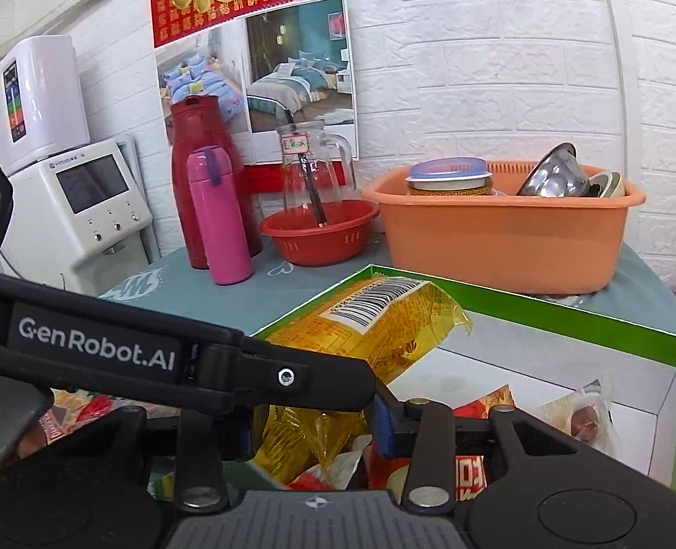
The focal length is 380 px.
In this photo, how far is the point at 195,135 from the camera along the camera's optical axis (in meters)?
0.571

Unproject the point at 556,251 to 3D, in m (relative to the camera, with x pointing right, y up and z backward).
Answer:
(0.222, 0.025, -0.349)

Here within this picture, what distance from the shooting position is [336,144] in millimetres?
563

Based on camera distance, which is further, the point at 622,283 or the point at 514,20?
the point at 514,20

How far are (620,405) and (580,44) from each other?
1.750 ft

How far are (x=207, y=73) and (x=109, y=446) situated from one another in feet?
2.377

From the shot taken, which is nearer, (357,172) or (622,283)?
(622,283)

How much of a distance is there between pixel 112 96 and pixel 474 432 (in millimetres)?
961

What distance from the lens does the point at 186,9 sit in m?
0.589

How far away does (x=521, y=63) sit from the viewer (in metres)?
0.491

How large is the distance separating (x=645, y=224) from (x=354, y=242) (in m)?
0.512

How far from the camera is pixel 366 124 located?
2.004ft

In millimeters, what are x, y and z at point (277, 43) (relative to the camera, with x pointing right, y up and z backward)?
(-97, 392, -570)

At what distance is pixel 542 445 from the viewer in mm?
72

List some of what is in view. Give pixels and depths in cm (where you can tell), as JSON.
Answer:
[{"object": "red packet", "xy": [472, 467], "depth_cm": 14.3}, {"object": "pink flask", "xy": [219, 222], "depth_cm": 52.2}, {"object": "orange basin", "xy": [504, 232], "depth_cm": 35.7}, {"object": "big yellow-orange snack bag", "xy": [378, 321]}, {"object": "small clear-wrapped snack", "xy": [582, 415]}]

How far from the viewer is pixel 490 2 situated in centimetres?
46.2

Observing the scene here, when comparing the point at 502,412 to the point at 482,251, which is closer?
the point at 502,412

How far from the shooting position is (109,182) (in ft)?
2.335
